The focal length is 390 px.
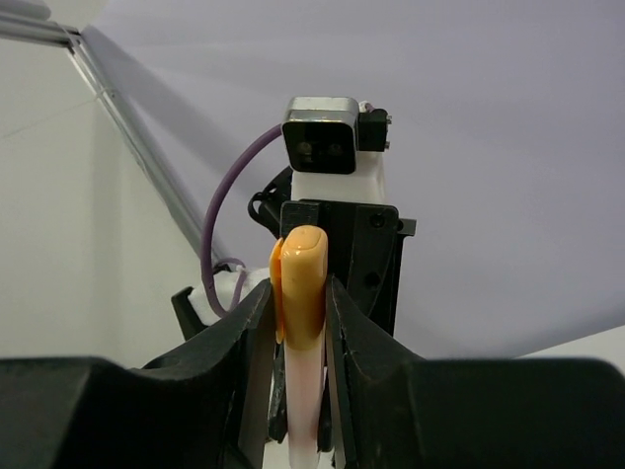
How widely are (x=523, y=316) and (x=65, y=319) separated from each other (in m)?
0.979

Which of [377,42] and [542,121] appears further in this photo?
[377,42]

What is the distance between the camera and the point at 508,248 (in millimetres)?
637

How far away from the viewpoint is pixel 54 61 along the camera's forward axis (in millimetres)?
819

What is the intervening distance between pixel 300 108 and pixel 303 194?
0.168 feet

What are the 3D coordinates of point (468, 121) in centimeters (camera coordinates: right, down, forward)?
(24.0, -17.3, 59.7)

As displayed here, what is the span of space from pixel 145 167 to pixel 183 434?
2.919 ft

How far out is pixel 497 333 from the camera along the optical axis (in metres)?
0.692

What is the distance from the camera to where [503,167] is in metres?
0.600

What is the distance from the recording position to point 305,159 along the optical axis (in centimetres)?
24.3

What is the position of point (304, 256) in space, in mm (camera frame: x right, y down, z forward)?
(-3, 7, 127)

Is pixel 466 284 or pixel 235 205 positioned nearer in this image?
pixel 466 284

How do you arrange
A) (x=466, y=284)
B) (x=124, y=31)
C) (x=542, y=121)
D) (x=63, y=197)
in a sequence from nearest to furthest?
(x=542, y=121) < (x=466, y=284) < (x=124, y=31) < (x=63, y=197)

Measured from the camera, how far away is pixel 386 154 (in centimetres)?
66.1

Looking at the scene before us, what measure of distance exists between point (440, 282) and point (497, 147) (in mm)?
251

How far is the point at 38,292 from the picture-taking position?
34.78 inches

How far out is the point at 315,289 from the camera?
132 millimetres

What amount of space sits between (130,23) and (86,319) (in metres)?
0.672

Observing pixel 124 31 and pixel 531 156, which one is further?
pixel 124 31

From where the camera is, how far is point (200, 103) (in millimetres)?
775

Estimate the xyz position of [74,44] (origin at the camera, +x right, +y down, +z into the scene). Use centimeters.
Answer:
(-49.6, -39.5, 81.0)

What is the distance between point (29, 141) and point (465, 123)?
0.865m

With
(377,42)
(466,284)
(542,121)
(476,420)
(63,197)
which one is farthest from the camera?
(63,197)
